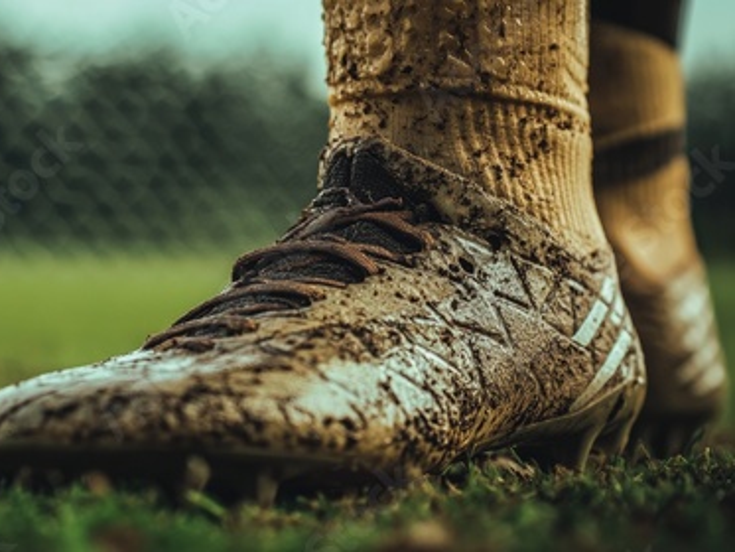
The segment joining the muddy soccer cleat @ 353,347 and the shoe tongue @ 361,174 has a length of 10.4 cm.
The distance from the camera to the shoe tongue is 79.4 cm.
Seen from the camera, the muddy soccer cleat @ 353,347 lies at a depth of 72.0 cm.
